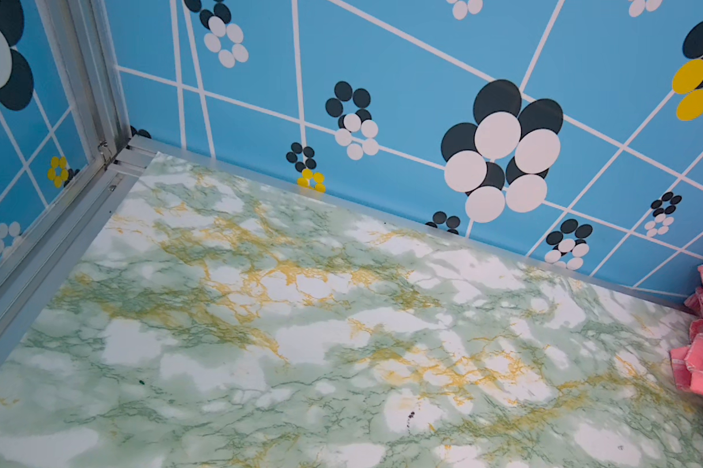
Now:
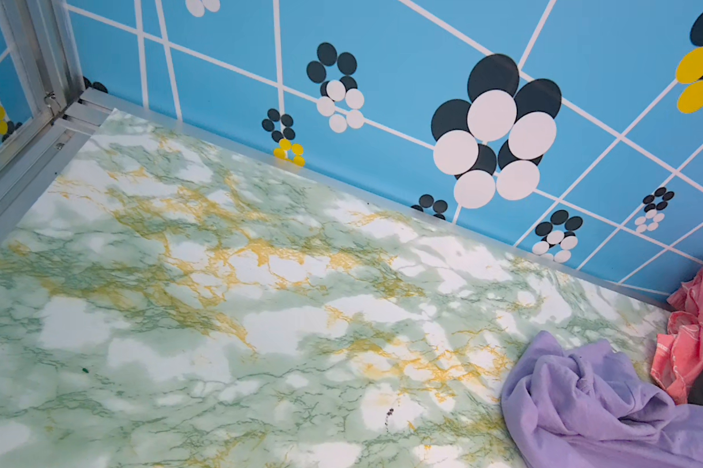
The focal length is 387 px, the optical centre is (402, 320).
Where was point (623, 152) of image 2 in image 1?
[627, 161]
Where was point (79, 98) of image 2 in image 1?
[127, 144]
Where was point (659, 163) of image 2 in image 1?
[664, 169]
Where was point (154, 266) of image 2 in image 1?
[196, 289]
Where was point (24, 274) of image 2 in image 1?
[88, 301]
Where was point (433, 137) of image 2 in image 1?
[443, 159]
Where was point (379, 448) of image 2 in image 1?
[402, 448]
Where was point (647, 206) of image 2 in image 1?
[656, 211]
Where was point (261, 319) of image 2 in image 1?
[291, 333]
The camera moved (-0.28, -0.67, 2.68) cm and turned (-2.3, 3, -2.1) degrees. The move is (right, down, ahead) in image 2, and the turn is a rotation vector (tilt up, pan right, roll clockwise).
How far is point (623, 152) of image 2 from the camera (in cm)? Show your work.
Match in image 1: (627, 161)
Lens distortion: small, but non-square pixels can throw off triangulation
Depth ≈ 47.6 cm
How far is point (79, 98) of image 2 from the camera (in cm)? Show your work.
Match in image 1: (127, 144)
Lens distortion: small, but non-square pixels can throw off triangulation
Depth ≈ 41.4 cm
